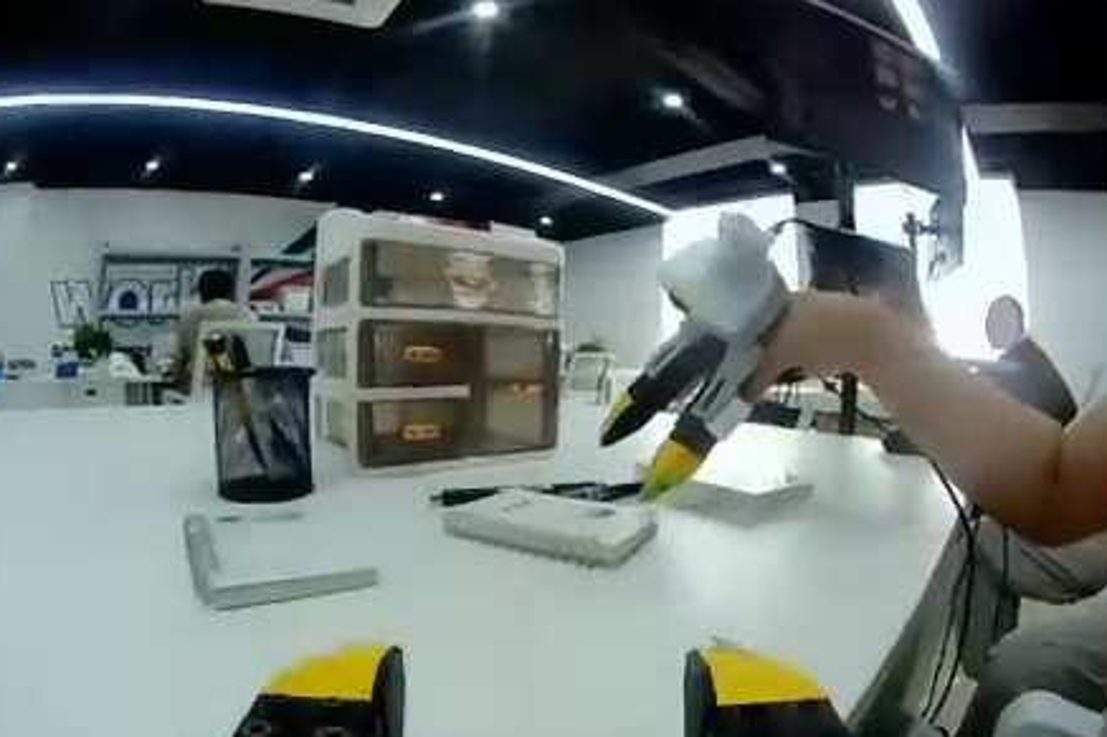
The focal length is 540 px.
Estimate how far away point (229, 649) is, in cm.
15.9
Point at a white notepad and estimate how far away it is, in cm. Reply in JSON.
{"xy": [588, 533], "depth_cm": 28.9}
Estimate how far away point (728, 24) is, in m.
2.553
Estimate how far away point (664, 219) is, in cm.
552.9
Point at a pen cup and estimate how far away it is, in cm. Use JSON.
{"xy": [262, 406], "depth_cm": 35.1}
